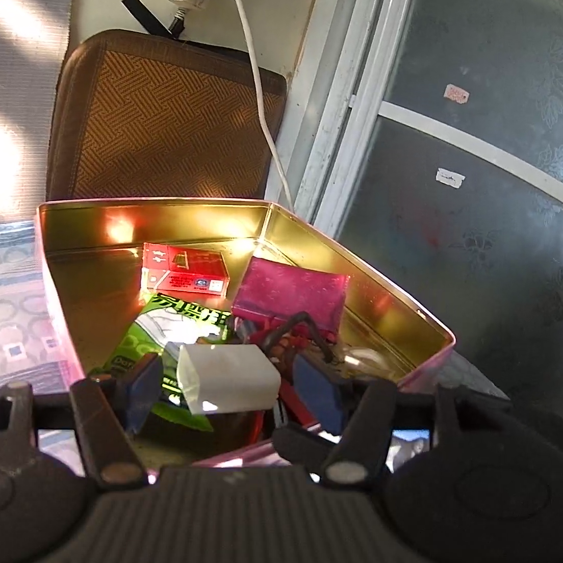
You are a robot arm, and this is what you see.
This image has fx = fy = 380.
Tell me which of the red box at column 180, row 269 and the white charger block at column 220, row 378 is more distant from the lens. red box
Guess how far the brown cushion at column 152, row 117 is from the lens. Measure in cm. 42
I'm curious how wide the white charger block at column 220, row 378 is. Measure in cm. 6
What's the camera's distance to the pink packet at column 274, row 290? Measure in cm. 34
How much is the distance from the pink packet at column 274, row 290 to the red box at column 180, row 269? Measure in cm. 10
